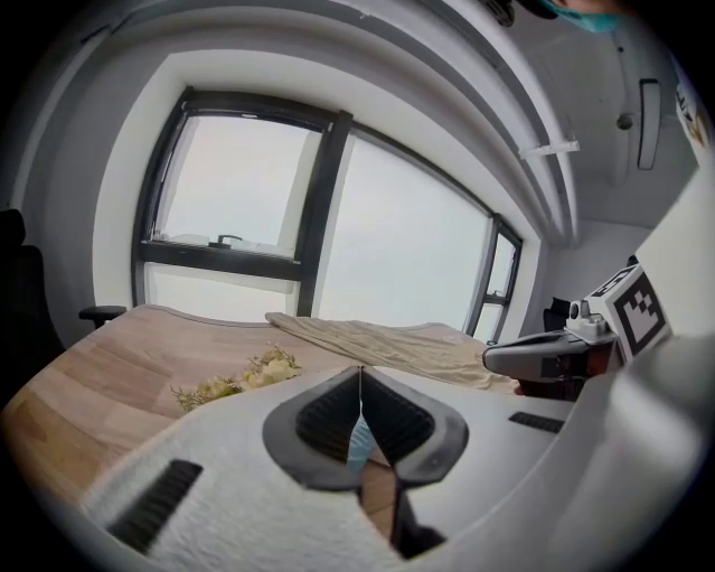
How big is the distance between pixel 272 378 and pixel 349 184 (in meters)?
0.982

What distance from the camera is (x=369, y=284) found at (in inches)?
42.02

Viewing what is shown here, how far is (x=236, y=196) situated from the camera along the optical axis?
676mm

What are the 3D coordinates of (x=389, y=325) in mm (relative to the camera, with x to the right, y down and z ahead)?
(237, 288, 1208)

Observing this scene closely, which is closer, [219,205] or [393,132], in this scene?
[219,205]

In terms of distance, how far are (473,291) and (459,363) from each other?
1.449 meters

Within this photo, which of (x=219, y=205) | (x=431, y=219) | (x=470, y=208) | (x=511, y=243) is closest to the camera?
(x=219, y=205)

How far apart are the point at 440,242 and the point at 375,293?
2.243ft

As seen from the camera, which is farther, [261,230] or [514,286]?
[514,286]

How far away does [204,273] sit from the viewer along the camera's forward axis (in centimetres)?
67.2

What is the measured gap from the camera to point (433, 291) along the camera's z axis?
131.7 centimetres

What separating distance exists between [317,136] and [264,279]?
817 mm

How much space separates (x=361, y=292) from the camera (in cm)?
105.8

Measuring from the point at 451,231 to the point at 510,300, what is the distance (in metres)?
1.647

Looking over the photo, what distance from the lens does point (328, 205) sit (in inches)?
30.34

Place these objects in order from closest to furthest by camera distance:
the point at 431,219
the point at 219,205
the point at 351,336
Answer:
1. the point at 351,336
2. the point at 219,205
3. the point at 431,219

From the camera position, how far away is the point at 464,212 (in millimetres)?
1294

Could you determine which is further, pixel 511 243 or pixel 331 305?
pixel 511 243

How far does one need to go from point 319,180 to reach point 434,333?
901mm

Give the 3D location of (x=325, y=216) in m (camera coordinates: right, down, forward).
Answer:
(-0.157, -0.337, 0.776)

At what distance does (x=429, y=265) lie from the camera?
4.058ft

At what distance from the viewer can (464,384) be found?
0.365 m

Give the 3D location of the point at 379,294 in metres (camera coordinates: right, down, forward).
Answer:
(0.149, 0.060, 1.113)
